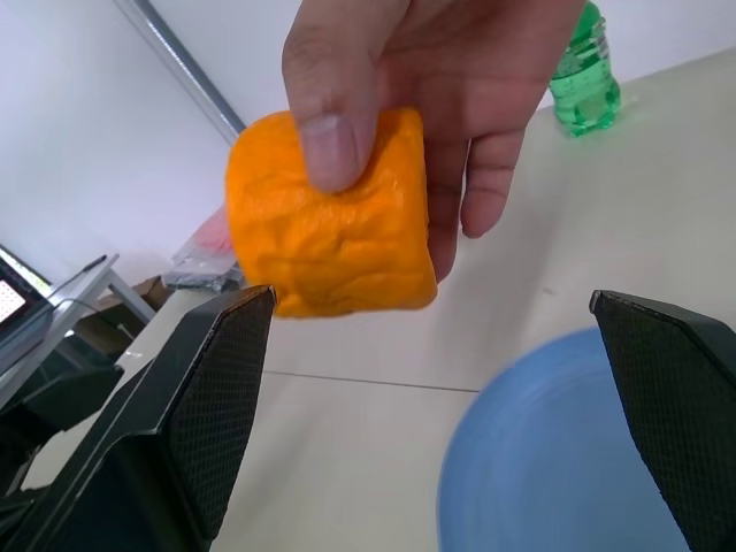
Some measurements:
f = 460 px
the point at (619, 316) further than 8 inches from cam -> no
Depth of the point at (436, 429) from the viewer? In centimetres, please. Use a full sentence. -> The distance from the camera to the point at (436, 429) is 30.4 centimetres.
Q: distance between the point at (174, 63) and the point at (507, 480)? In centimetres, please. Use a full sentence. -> The vector from the point at (174, 63) to the point at (507, 480) has a length of 85.5 centimetres.
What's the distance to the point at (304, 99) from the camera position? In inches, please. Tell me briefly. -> The depth of the point at (304, 99) is 3.9 inches.
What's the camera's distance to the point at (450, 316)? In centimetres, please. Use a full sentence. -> Looking through the camera, the point at (450, 316) is about 37.2 centimetres away.
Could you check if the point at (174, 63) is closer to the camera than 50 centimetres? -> no
